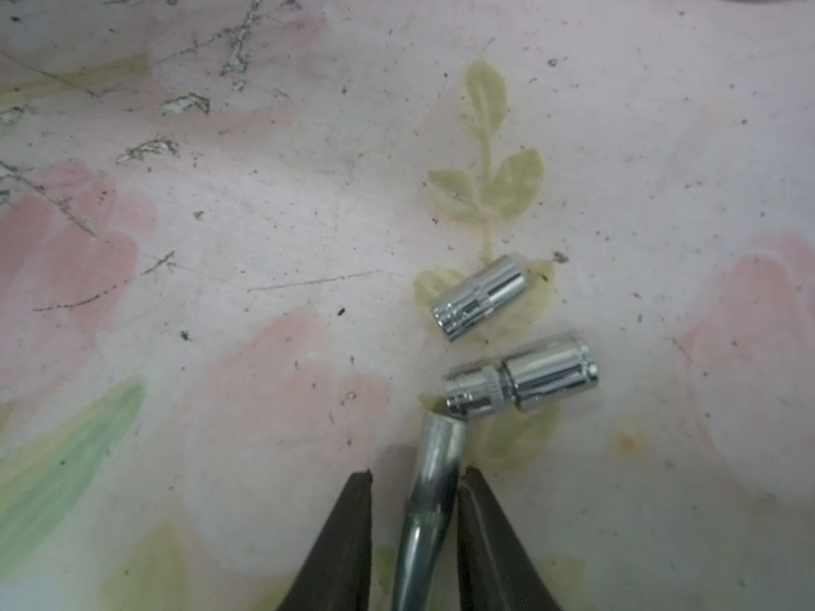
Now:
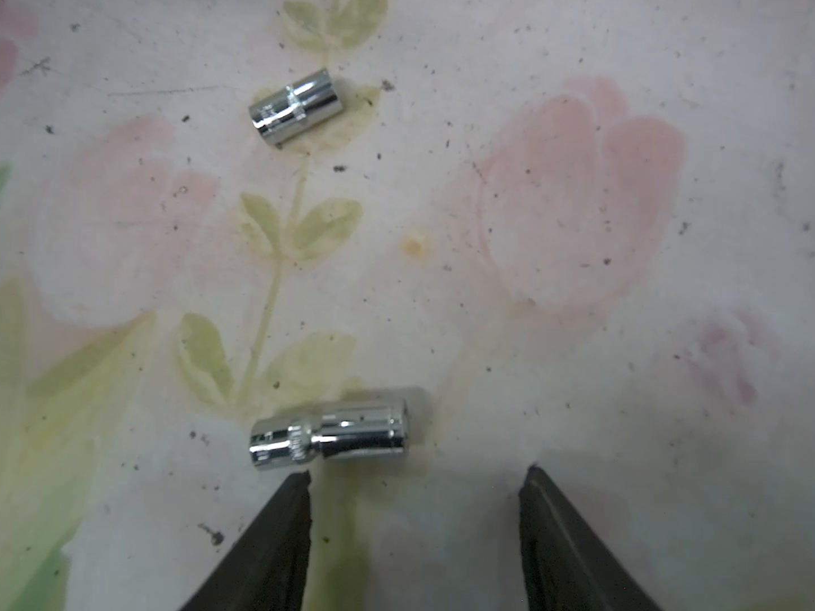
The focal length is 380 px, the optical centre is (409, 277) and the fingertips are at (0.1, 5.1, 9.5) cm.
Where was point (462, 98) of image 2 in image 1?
[645, 266]
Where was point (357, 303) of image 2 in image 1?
[575, 517]
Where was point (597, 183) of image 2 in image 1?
[812, 351]
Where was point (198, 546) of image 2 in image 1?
out of view
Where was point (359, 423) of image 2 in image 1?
out of view
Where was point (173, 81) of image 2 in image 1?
[320, 270]
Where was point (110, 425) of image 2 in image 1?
out of view
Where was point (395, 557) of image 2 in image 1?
out of view
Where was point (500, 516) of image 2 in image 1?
out of view
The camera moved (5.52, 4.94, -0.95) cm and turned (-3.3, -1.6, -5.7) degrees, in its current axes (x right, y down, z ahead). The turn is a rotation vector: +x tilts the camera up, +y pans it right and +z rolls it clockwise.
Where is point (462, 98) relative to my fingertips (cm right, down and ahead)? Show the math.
Match in image 1: (645, 266)
Lens distortion: small
With the camera's turn undone = (645, 266) rotated by (3.3, 1.6, 5.7) degrees = (661, 268)
Shift in x = 661 - 462 = 199 px
Pixels from centre = 661 - 409 = 252 px
Depth = (focal length × move right - pixels from centre × move ahead) / shift = (380 × 5.52 - 252 × (-0.95)) / 199 = (2097.6 - (-239.4)) / 199 = 2337 / 199 = 11.7 cm
Right of the camera ≈ 1.6 cm
Down from the camera ≈ -5.2 cm
From the fingertips = (right, down, depth) - fingertips = (1.6, -5.2, 11.7) - (0.1, 5.1, 9.5) = (1.5, -10.3, 2.2) cm
If I closed now, would that point be between the fingertips? no
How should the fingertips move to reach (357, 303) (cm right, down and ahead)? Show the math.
Match in image 1: (575, 517)
Lens distortion: small
With the camera's turn undone = (575, 517) rotated by (3.3, 1.6, 5.7) degrees = (559, 505)
Shift in x = 559 - 357 = 202 px
Pixels from centre = 559 - 409 = 150 px
Depth = (focal length × move right - pixels from centre × move ahead) / shift = (380 × 5.52 - 150 × (-0.95)) / 202 = (2097.6 - (-142.5)) / 202 = 2240.1 / 202 = 11.1 cm
Right of the camera = (x - centre x) × depth / focal length = (357 - 409) × 11.1 / 380 = -1.5 cm
Down from the camera = (y - centre y) × depth / focal length = (303 - 277) × 11.1 / 380 = 0.8 cm
From the fingertips = (right, down, depth) - fingertips = (-1.5, 0.8, 11.1) - (0.1, 5.1, 9.5) = (-1.6, -4.3, 1.6) cm
If I closed now, would that point be between the fingertips? no
